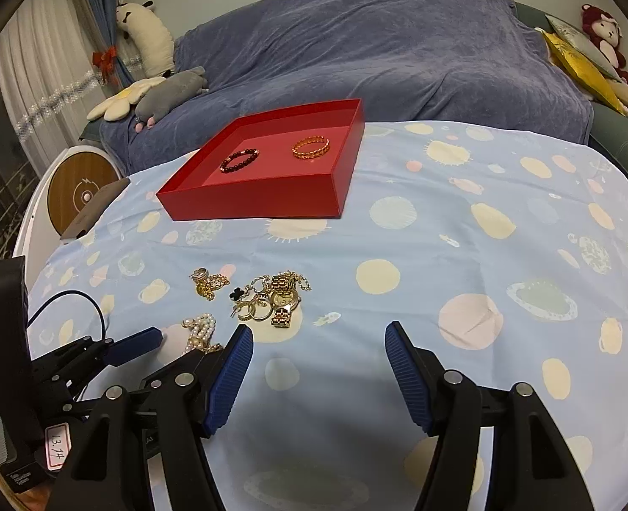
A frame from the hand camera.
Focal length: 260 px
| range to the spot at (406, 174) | 0.28 m |
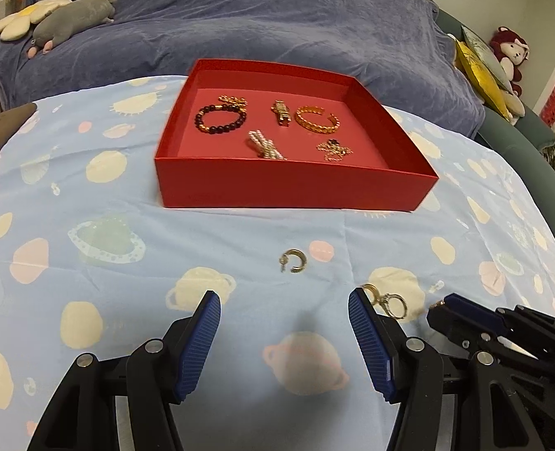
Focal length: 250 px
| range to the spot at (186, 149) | 0.23 m |
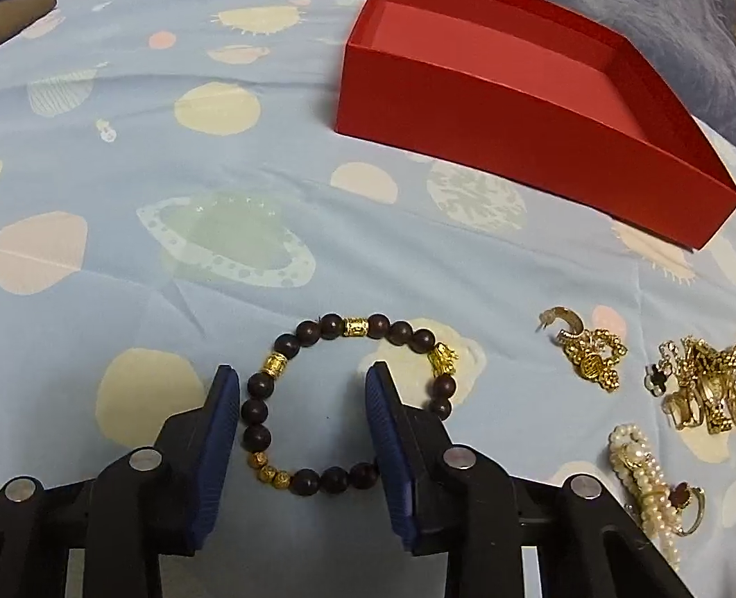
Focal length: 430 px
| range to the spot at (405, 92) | 0.18 m |
